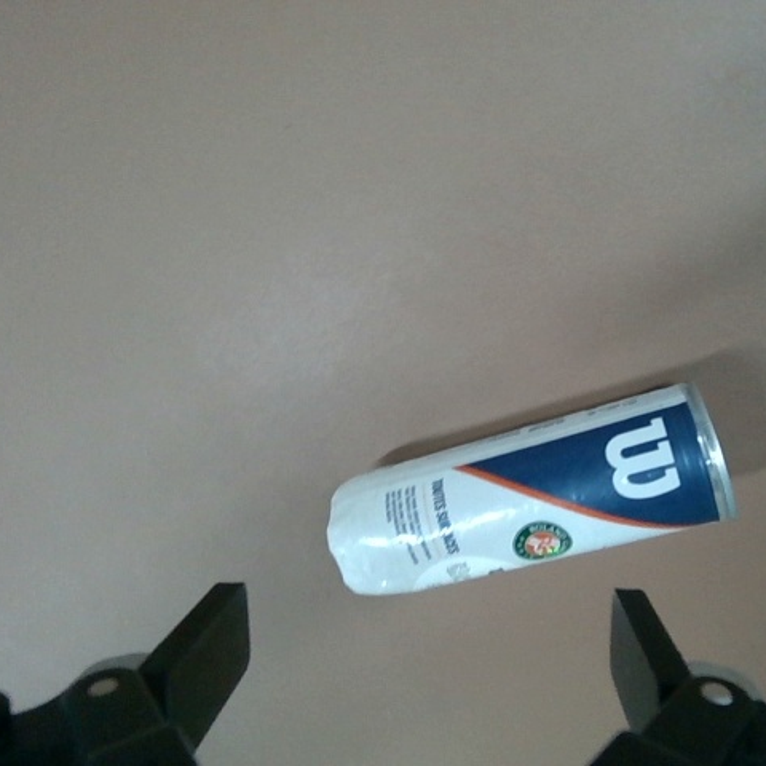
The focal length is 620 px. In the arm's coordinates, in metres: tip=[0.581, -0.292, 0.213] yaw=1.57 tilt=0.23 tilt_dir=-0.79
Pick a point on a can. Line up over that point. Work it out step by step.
Can: at (621, 471)
Spot straight below the gripper: (510, 404)
Gap right in the picture ≈ 0.060 m
Gap up in the picture ≈ -0.013 m
Picture right, in the arm's axes = (cos(yaw), sin(yaw)) = (cos(1.57), sin(1.57)) = (0.001, 1.000)
Picture up, in the arm's axes = (-sin(yaw), cos(yaw)) = (-1.000, 0.001)
Move = gap right × picture right + gap up × picture up = 0.060 × (0.001, 1.000) + (-0.013) × (-1.000, 0.001) = (0.013, 0.060) m
Target = tip + move = (0.581, -0.292) + (0.013, 0.060) = (0.594, -0.232) m
Length of the move = √(0.013² + 0.060²) = 0.061 m
Lined up before the move (within 0.02 m)? 0.061 ≥ 0.02, so no
